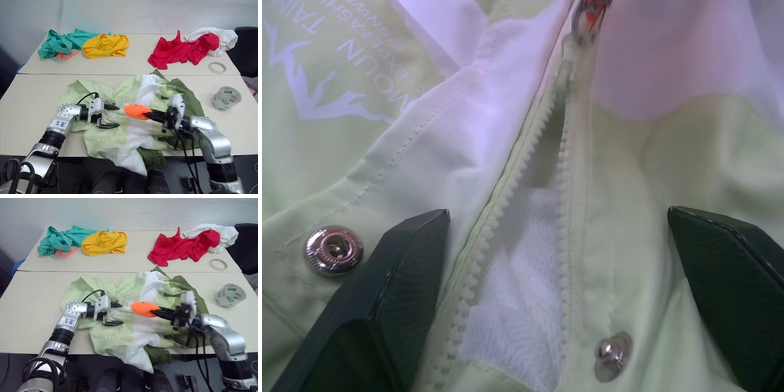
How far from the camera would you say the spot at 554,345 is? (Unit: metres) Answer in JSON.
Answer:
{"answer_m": 0.085}
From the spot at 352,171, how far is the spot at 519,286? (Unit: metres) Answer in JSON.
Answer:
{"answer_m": 0.063}
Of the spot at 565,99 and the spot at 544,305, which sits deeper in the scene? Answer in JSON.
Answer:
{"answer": "spot at 565,99"}
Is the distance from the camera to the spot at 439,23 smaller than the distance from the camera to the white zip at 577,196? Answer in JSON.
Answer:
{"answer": false}
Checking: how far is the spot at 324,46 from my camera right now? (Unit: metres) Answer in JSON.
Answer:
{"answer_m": 0.128}
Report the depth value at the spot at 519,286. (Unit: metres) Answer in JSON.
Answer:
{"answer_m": 0.093}
